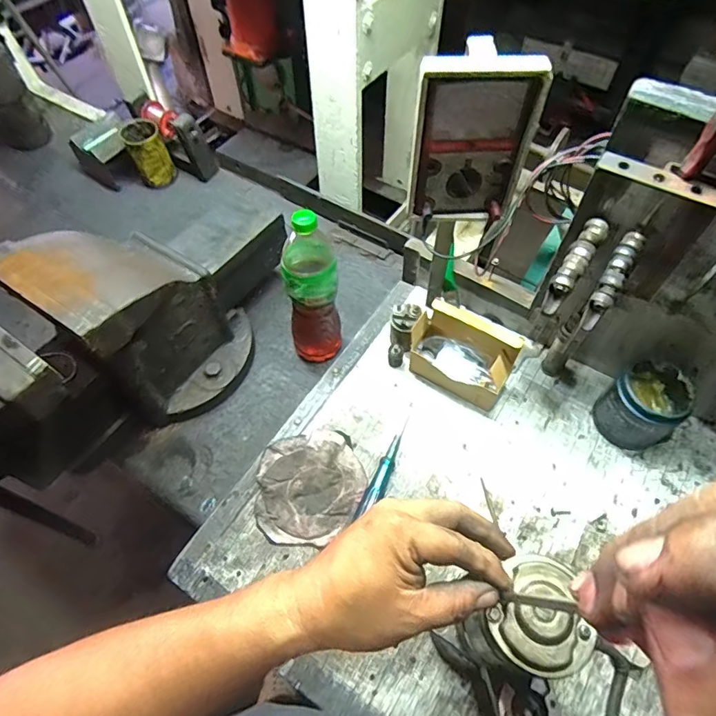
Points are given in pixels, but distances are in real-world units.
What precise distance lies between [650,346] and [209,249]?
0.651 meters

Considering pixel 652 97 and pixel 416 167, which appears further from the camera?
pixel 416 167

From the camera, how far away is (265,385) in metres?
0.778

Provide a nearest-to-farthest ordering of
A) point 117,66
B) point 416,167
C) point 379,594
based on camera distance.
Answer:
point 379,594 → point 416,167 → point 117,66

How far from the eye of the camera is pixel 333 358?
31.14 inches

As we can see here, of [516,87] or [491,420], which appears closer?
[516,87]

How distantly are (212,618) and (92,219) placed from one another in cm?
101.4

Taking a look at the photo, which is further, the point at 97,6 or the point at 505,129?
the point at 97,6

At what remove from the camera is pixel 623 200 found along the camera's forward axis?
516mm

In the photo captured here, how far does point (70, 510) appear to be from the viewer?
58.45 inches

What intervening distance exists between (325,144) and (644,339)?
726 millimetres

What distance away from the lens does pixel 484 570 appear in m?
0.314

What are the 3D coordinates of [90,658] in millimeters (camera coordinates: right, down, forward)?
(-179, 201, 320)

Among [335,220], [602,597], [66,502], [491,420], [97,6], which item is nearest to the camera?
[602,597]

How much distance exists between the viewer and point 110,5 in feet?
3.719

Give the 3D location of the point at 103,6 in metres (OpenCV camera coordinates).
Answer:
(-0.605, -0.834, 1.133)

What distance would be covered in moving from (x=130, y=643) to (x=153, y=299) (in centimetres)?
37.5

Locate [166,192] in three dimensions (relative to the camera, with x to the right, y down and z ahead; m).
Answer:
(-0.420, -0.364, 1.047)

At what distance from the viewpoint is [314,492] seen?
64.3 cm

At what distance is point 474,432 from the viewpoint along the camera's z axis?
27.36 inches

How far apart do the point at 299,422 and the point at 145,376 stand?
0.224 metres

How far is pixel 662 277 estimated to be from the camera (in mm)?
536

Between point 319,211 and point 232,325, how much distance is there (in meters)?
0.338
